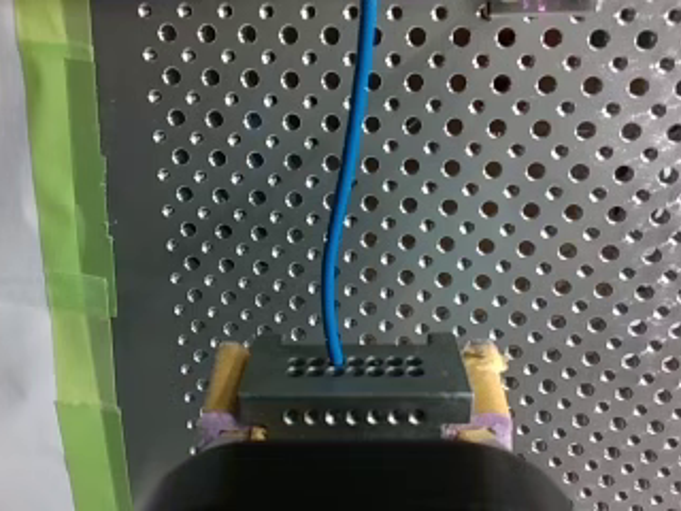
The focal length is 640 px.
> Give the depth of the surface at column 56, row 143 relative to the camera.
The depth is 33.0 centimeters.
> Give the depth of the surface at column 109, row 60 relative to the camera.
The depth is 31.1 centimeters.
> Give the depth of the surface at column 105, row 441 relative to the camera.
The depth is 41.6 centimeters.
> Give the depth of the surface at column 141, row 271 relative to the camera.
The depth is 36.5 centimeters.
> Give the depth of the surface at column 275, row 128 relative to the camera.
The depth is 31.2 centimeters.
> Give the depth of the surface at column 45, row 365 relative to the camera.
The depth is 38.9 centimeters.
